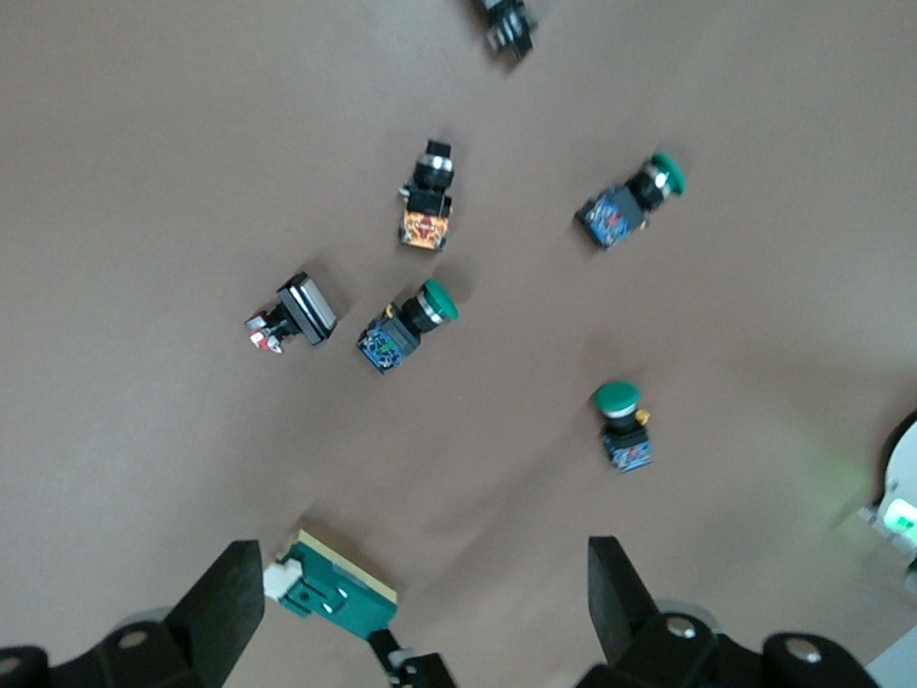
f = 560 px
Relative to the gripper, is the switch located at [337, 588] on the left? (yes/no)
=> Yes
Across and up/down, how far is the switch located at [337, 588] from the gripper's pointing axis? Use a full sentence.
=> It's 9.8 cm left and 19.4 cm down in the gripper's frame.
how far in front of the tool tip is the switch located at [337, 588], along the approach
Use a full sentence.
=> To be level with the switch located at [337, 588], the gripper must still advance 31.1 cm.
